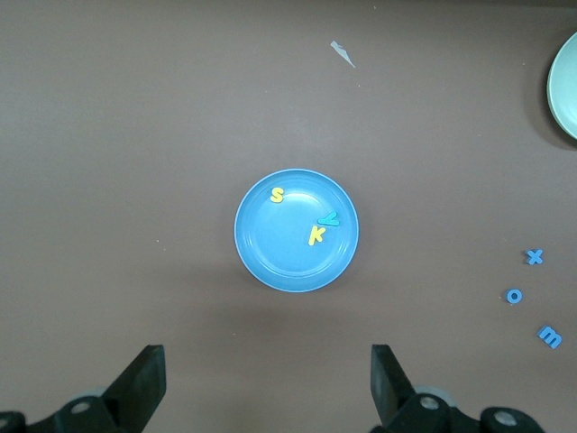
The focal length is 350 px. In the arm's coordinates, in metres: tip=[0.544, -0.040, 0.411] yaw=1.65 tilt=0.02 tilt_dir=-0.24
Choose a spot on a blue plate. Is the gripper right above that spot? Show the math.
Blue plate: pixel (297, 221)
Going straight down, the gripper lands at: (286, 231)
Offset right in the picture ~ 0.018 m
Offset up in the picture ~ 0.017 m
Picture right, in the arm's axes = (cos(yaw), sin(yaw)) = (cos(1.65), sin(1.65)) = (-0.079, 0.997)
Picture up, in the arm's axes = (-sin(yaw), cos(yaw)) = (-0.997, -0.079)
Move = offset right * picture right + offset up * picture up = 0.018 * (-0.079, 0.997) + 0.017 * (-0.997, -0.079) = (-0.018, 0.017) m
Goal = tip + move = (0.544, -0.040) + (-0.018, 0.017) = (0.526, -0.023) m
Distance to move = sqrt((-0.018)**2 + 0.017**2) = 0.025 m
Lined up (within 0.02 m)? 0.025 >= 0.02, so no
